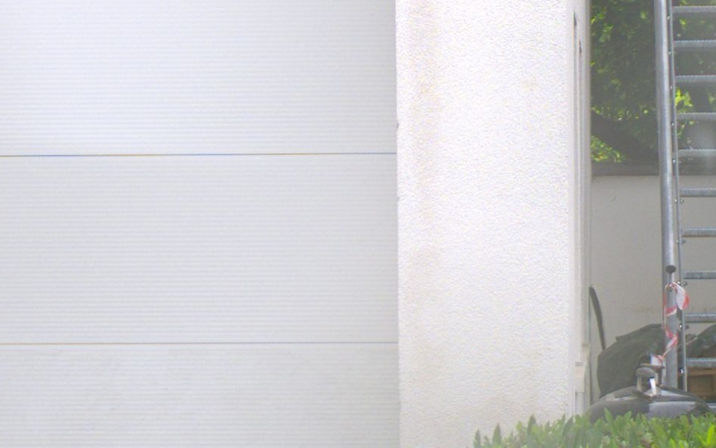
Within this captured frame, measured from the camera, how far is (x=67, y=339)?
8609 mm

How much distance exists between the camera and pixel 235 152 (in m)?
8.58

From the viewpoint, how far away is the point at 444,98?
7.77m

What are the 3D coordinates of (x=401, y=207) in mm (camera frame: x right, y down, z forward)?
(142, -54, 8514)

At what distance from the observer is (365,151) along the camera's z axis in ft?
27.9

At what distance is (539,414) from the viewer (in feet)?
25.4

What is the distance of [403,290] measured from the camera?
27.9 feet

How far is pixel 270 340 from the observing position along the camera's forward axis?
8.53 m

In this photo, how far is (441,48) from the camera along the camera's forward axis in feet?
25.5

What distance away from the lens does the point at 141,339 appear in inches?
338
